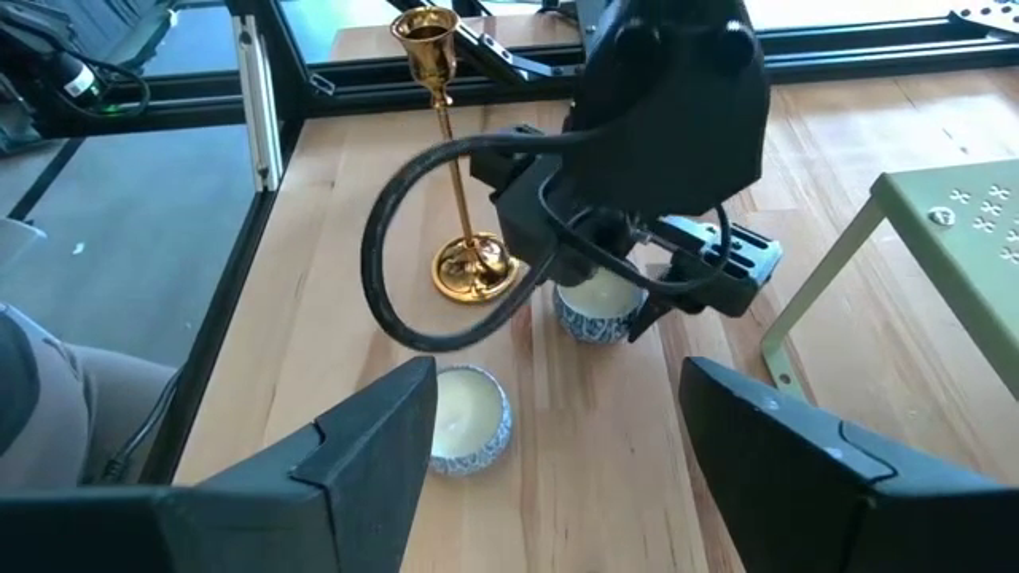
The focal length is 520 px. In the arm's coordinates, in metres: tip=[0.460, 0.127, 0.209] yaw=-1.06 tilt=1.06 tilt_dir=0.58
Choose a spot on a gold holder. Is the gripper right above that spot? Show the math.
Gold holder: pixel (475, 268)
Going straight down, the gripper lands: below the image
Offset right in the image: about -0.068 m
Offset up in the image: about 0.203 m
Image right, in the arm's axes = (cos(yaw), sin(yaw)) = (cos(-1.06), sin(-1.06)) = (0.489, -0.872)
Image up, in the arm's axes = (-sin(yaw), cos(yaw)) = (0.872, 0.489)
Move = offset right * image right + offset up * image up = -0.068 * (0.489, -0.872) + 0.203 * (0.872, 0.489) = (0.144, 0.159) m
Goal = tip + move = (0.460, 0.127) + (0.144, 0.159) = (0.604, 0.286) m
Length of the move = sqrt(0.144^2 + 0.159^2) = 0.215 m
Lined up (within 0.02 m)? 0.215 >= 0.02, so no
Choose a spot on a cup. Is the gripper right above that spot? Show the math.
Cup: pixel (596, 304)
Going straight down, the gripper lands: below the image
Offset right in the image: about 0.018 m
Offset up in the image: about 0.150 m
Image right, in the arm's axes = (cos(yaw), sin(yaw)) = (cos(-1.06), sin(-1.06)) = (0.489, -0.872)
Image up, in the arm's axes = (-sin(yaw), cos(yaw)) = (0.872, 0.489)
Move = offset right * image right + offset up * image up = 0.018 * (0.489, -0.872) + 0.150 * (0.872, 0.489) = (0.140, 0.058) m
Goal = tip + move = (0.460, 0.127) + (0.140, 0.058) = (0.600, 0.185) m
Length of the move = sqrt(0.140^2 + 0.058^2) = 0.152 m
Lined up (within 0.02 m)? 0.152 >= 0.02, so no
